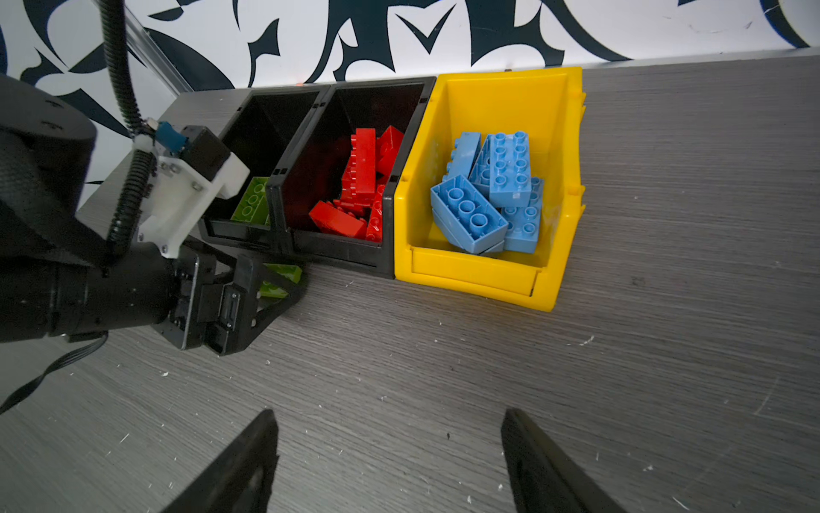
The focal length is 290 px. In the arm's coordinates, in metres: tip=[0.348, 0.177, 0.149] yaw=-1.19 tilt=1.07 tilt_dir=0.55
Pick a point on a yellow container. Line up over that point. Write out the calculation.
Yellow container: at (479, 274)
Spot straight below the gripper: (446, 442)
Error right in the picture ≈ 0.041 m
Error up in the picture ≈ 0.094 m
Picture right, in the arm's axes = (cos(yaw), sin(yaw)) = (cos(-1.19), sin(-1.19)) = (0.372, -0.928)
Picture up, in the arm's axes = (-sin(yaw), cos(yaw)) = (0.928, 0.372)
Move = error right × picture right + error up × picture up = 0.041 × (0.372, -0.928) + 0.094 × (0.928, 0.372) = (0.102, -0.003) m
Target = tip + move = (0.348, 0.177) + (0.102, -0.003) = (0.450, 0.174) m
Length of the move = √(0.102² + (-0.003)²) = 0.102 m
Lined up already (within 0.02 m)? 0.102 ≥ 0.02, so no
